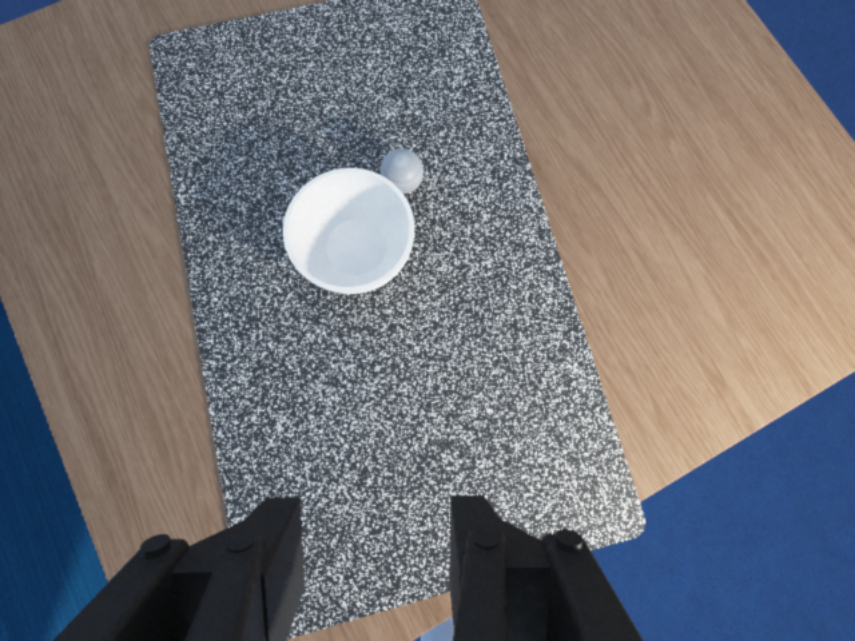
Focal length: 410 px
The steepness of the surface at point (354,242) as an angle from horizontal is 0°.
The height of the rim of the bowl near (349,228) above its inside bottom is 0.043 meters.
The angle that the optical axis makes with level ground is 80°.
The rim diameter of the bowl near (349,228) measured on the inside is 0.101 meters.
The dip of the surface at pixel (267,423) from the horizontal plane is 0°.
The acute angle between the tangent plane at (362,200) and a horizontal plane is 51°.
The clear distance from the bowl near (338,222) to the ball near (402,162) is 0.010 meters.
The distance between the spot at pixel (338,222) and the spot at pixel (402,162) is 0.081 meters.
